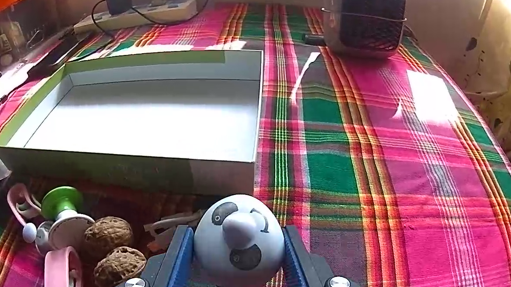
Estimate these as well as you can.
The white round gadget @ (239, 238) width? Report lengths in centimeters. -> Close to 3.7 centimeters.
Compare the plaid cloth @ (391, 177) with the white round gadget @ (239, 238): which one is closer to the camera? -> The white round gadget is the nearer one.
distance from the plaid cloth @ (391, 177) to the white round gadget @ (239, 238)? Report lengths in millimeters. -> Just about 145 millimeters.
